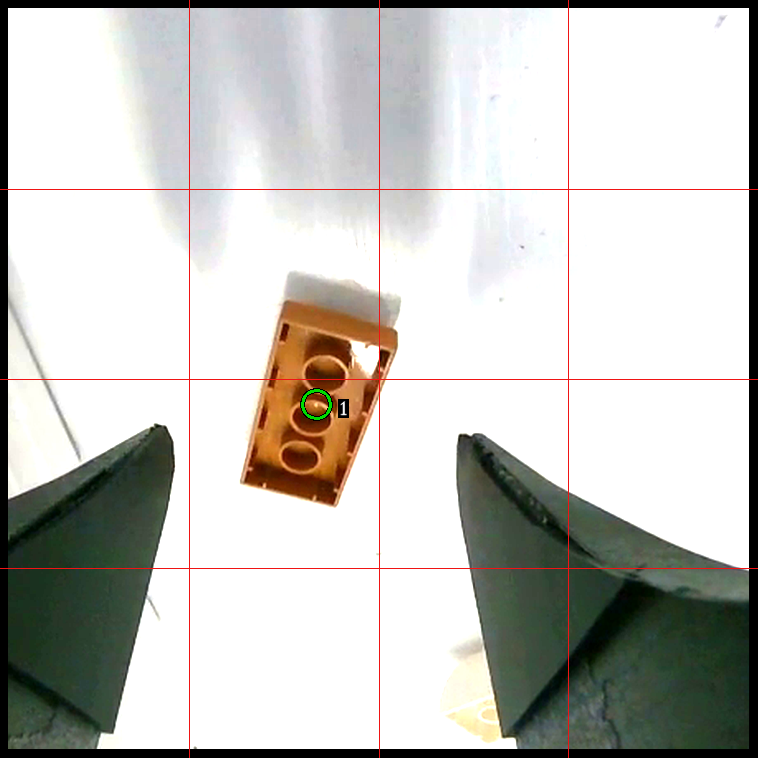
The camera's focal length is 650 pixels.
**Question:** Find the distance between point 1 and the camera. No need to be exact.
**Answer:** Point 1 sits 18cm from the camera.

